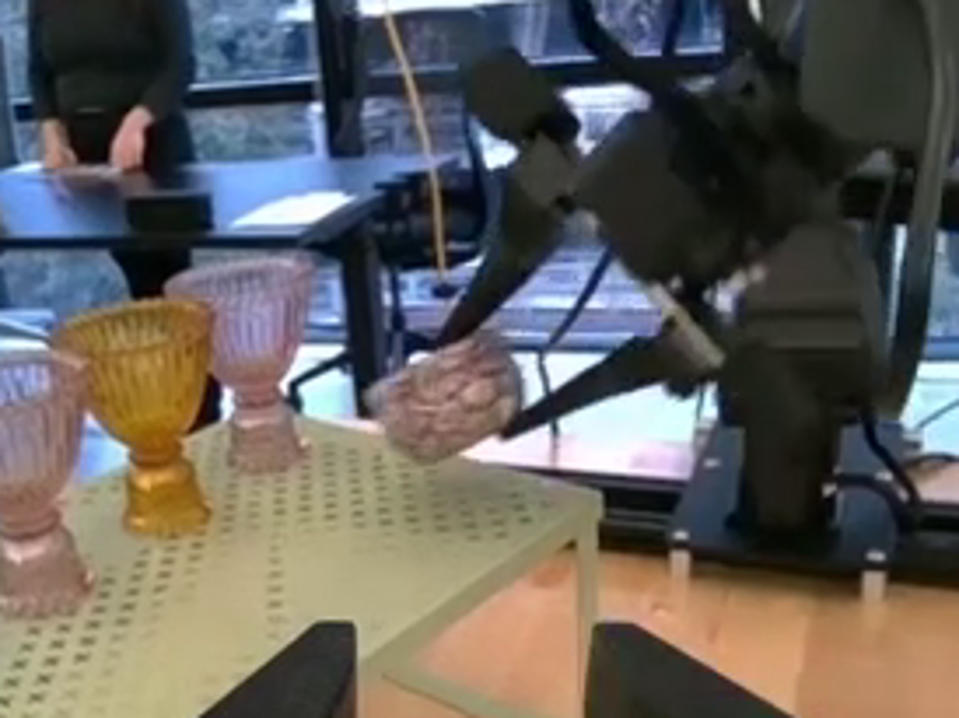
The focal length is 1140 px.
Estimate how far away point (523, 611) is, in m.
0.665
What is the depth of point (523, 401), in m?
0.485
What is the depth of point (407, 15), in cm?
340.2
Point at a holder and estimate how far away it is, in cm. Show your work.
Position in the image: (449, 394)
Opposite edges: (381, 428), (517, 372)
Size in the image = sqrt((517 - 381)^2 + (428 - 372)^2) = 147 px
Physical size ≈ 6.0 cm
Depth = focal length * physical size / size in the image = 1140 * 6.0 / 147 = 46.5 cm
